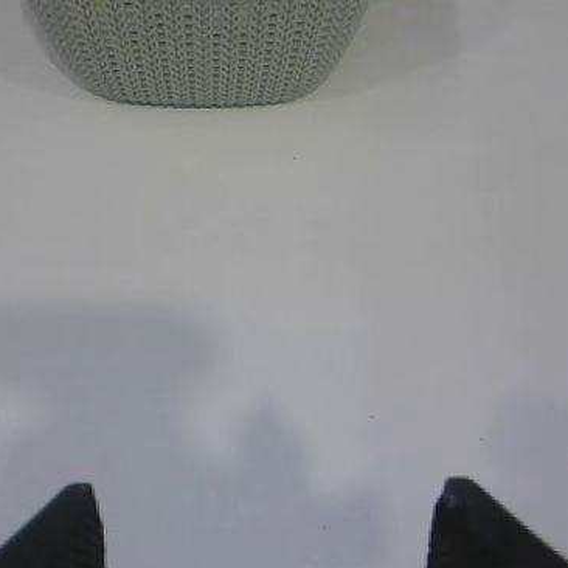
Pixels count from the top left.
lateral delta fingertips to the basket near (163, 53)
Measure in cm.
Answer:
From here, 3.5 cm to the left.
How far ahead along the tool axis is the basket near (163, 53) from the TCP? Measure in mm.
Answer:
226 mm in the pointing direction.
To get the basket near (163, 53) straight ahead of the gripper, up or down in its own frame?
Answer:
Go up.
